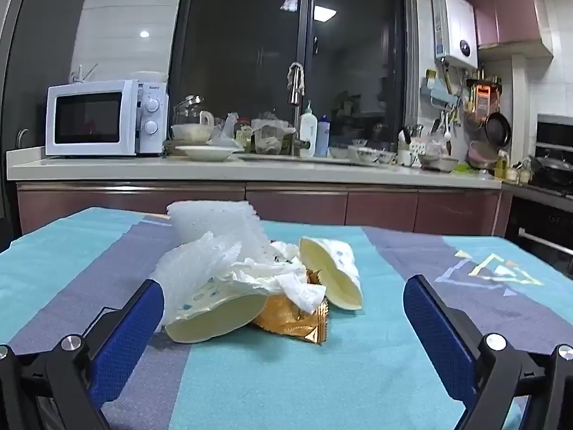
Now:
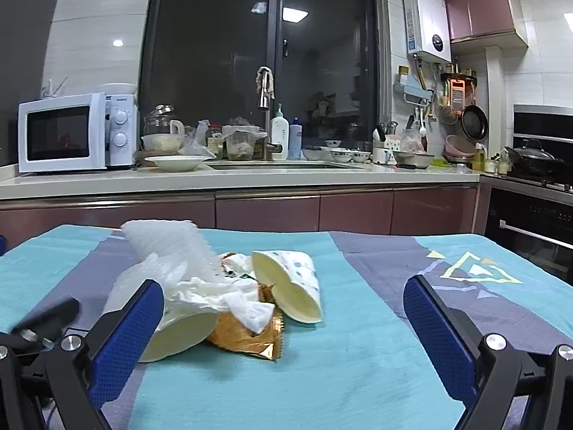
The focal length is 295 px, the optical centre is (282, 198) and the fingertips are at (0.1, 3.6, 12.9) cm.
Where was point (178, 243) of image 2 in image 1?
[234, 223]
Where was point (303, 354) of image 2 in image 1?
[345, 339]
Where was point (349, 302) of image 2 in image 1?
[385, 293]
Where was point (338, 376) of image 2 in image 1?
[379, 360]
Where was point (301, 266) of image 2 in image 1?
[343, 255]
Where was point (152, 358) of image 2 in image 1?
[195, 339]
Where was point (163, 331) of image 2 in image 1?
[210, 312]
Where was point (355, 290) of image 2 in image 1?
[389, 282]
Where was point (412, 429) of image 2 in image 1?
[448, 411]
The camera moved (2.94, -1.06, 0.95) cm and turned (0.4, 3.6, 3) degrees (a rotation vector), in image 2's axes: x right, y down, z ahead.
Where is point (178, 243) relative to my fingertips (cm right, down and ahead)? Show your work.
Match in image 1: (234, 223)
Lens distortion: too large to triangulate
Estimated depth ≈ 24.1 cm
Right of the camera ≈ -8.9 cm
Down from the camera ≈ 3.8 cm
From the fingertips = (right, down, depth) − fingertips = (-8.9, 3.8, 24.1) − (0.1, 3.6, 12.9) = (-9.0, 0.2, 11.2) cm
Is that point where the fingertips would close? no
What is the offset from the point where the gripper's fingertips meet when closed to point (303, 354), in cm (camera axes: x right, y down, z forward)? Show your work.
Match in image 1: (345, 339)
Lens distortion: too large to triangulate
Estimated depth ≈ 22.8 cm
Right of the camera ≈ 1.8 cm
Down from the camera ≈ 13.4 cm
From the fingertips = (right, down, depth) − fingertips = (1.8, 13.4, 22.8) − (0.1, 3.6, 12.9) = (1.7, 9.8, 9.9) cm
Is that point where the fingertips would close? no
